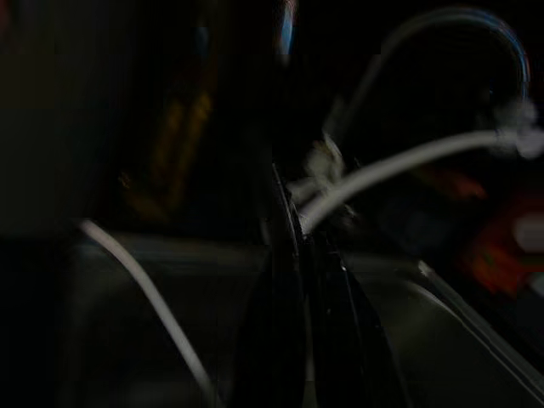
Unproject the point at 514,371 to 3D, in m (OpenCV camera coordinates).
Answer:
(0.323, 0.227, 0.457)

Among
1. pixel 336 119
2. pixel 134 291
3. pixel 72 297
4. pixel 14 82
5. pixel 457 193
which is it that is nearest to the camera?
pixel 14 82

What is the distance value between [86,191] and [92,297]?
0.086 m

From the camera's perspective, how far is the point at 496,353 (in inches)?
18.78

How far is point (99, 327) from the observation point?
285mm

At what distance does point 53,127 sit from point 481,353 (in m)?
0.576

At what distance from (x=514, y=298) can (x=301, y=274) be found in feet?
1.978

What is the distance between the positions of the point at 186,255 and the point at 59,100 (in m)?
0.189

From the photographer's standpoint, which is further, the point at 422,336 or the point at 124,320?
the point at 422,336

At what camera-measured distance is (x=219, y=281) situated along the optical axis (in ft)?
1.222

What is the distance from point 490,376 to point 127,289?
1.602ft

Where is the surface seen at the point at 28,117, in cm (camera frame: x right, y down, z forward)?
(-15.0, -5.2, 21.1)

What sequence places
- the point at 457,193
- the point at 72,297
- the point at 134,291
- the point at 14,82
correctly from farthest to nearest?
the point at 457,193, the point at 134,291, the point at 72,297, the point at 14,82

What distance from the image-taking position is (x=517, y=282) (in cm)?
53.3

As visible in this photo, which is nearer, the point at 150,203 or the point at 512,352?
the point at 150,203

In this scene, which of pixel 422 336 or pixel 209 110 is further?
pixel 422 336

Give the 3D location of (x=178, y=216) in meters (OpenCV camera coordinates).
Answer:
(-0.100, 0.015, 0.367)

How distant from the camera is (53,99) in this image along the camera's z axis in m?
0.211

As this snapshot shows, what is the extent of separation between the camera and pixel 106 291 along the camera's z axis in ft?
0.965

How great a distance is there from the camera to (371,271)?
495 millimetres

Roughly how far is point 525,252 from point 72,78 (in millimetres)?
610

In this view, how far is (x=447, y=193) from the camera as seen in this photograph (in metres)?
0.512

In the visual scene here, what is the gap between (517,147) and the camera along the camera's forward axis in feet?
1.158
